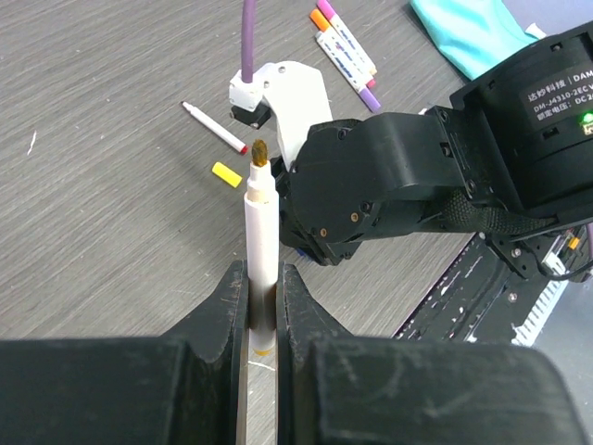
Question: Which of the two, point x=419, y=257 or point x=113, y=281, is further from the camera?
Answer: point x=419, y=257

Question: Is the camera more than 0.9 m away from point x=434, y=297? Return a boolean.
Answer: false

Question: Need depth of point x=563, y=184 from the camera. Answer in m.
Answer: 0.178 m

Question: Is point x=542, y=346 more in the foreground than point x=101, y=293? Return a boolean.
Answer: false

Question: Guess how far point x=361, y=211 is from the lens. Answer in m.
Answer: 0.178 m

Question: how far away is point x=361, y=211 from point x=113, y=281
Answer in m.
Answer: 0.256 m

